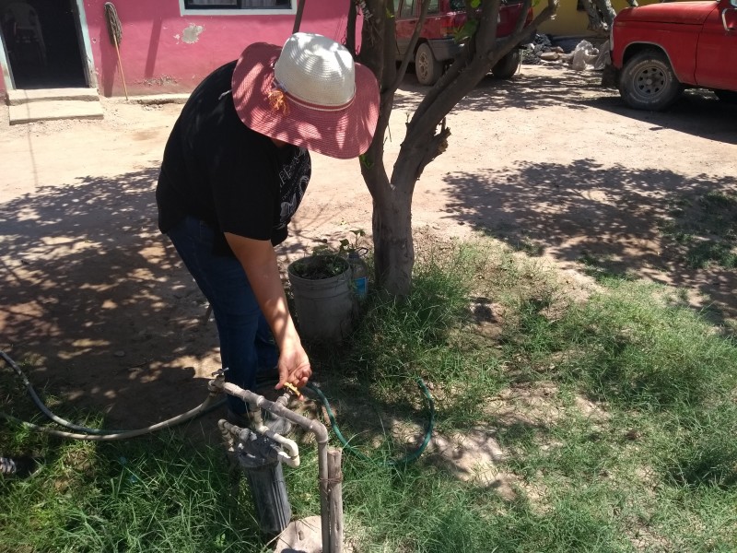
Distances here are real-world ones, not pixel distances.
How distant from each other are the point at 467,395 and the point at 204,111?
1.89 metres

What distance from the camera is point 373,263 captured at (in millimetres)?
4113

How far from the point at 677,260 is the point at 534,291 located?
1.37 m

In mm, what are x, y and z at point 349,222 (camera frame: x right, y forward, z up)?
(-161, 5305, 460)

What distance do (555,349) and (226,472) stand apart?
1.97 metres

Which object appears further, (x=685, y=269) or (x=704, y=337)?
(x=685, y=269)

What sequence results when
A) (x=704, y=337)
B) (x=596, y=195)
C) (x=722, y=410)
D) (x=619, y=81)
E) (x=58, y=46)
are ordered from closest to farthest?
(x=722, y=410) → (x=704, y=337) → (x=596, y=195) → (x=619, y=81) → (x=58, y=46)

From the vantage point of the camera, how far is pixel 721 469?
104 inches

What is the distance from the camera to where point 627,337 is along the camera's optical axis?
356 cm

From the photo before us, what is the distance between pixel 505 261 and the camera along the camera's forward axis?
4539mm

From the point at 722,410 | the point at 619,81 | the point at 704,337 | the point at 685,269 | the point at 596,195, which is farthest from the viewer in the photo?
the point at 619,81

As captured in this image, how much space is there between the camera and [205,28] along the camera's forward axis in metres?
10.5

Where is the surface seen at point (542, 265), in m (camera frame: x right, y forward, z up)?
(1.25, 4.48, 0.08)

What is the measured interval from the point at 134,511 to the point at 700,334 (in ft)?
10.3

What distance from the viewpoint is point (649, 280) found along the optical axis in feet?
14.3

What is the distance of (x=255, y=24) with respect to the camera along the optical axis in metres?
10.8

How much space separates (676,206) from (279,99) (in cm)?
485

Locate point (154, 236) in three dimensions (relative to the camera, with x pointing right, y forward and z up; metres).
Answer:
(-1.76, 5.11, 0.33)

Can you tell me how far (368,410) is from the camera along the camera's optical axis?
10.1 feet

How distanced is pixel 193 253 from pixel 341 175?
4319mm

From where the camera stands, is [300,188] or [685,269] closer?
[300,188]

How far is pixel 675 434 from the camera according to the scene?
2.90 m

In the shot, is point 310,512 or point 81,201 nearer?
point 310,512
